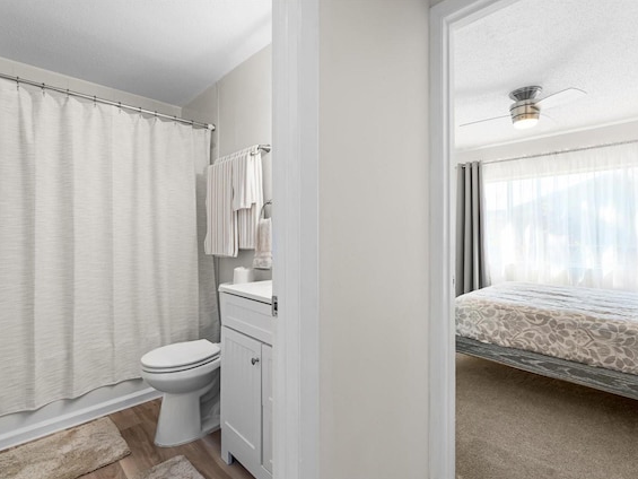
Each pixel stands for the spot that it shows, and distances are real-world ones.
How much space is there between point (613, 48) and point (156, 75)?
3.09m

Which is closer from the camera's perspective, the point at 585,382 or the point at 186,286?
the point at 585,382

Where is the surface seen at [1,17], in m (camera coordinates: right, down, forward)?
(-1.71, -1.20, 1.93)

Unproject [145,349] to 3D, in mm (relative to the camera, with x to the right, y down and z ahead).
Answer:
(-1233, 783, 2490)

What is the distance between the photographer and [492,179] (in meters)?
4.58

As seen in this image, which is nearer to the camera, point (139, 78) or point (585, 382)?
point (585, 382)

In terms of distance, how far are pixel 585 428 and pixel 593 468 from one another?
427mm

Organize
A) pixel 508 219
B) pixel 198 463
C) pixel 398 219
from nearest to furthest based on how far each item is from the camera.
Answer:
pixel 398 219 < pixel 198 463 < pixel 508 219

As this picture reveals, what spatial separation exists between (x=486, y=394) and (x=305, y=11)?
8.66 feet

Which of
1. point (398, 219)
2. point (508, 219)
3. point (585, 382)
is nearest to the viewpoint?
point (398, 219)

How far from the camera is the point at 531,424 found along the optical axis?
6.70 ft

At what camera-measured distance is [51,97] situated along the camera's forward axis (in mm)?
2189

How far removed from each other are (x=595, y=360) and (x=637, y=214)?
2.37m

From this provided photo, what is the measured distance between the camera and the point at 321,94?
3.16 feet

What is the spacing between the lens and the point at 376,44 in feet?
3.64

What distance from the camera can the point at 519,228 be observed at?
4322 millimetres

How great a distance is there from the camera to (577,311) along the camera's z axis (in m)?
2.24

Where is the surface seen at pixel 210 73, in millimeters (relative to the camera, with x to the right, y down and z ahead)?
(-788, -1211, 2540)

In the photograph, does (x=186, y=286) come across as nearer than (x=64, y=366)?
No

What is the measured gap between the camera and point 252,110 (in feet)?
7.60

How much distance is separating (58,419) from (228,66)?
2.53 m

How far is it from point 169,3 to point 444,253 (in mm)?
1847

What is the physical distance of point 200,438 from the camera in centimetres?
198
